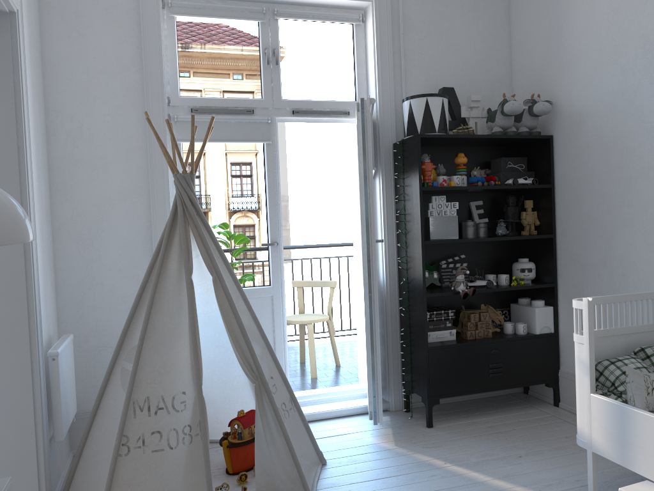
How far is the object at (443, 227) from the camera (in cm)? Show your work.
Endpoints: (429, 227), (458, 227)
Physical span ≈ 17.4 cm
Span in pixels = 458 − 429 = 29 px
Focal length ≈ 570 px
Distance = focal length × physical span / span in pixels = 570 × 17.4 / 29 = 342.0 cm
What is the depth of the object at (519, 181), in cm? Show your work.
Endpoints: (505, 181), (538, 180)
Physical span ≈ 19.9 cm
Span in pixels = √((538 − 505)² + (181 − 180)²) = 33 px
Distance = focal length × physical span / span in pixels = 570 × 19.9 / 33 = 343.7 cm
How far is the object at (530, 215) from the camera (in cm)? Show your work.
Endpoints: (529, 200), (530, 235)
Physical span ≈ 22.1 cm
Span in pixels = √((530 − 529)² + (235 − 200)²) = 35 px
Distance = focal length × physical span / span in pixels = 570 × 22.1 / 35 = 359.9 cm
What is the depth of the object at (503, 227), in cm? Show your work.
Endpoints: (475, 229), (523, 227)
Physical span ≈ 29.9 cm
Span in pixels = √((523 − 475)² + (229 − 227)²) = 48 px
Distance = focal length × physical span / span in pixels = 570 × 29.9 / 48 = 355.1 cm
